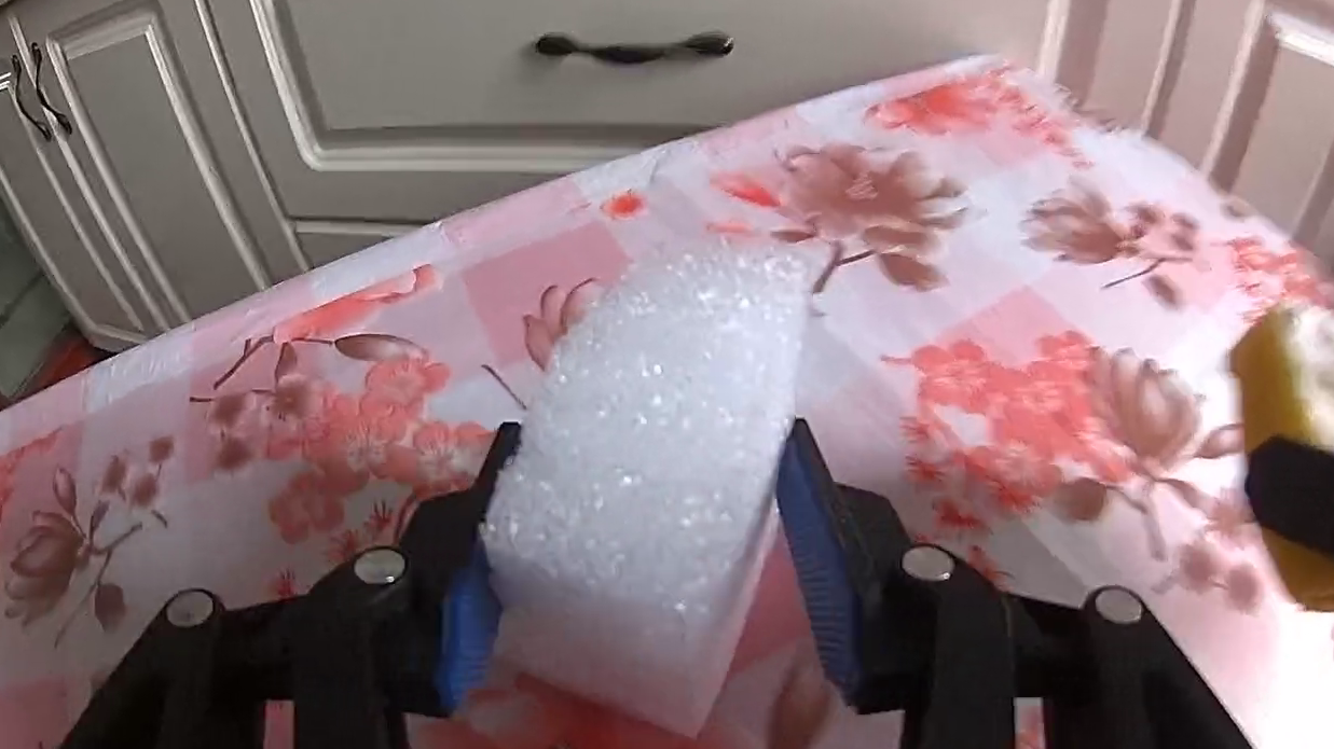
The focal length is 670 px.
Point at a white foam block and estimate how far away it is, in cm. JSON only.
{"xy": [631, 523], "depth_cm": 9.5}
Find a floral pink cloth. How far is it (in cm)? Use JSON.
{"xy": [1032, 300], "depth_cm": 20.4}
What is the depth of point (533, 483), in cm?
9.8
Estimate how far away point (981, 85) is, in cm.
33.0
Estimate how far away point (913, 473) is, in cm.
16.0
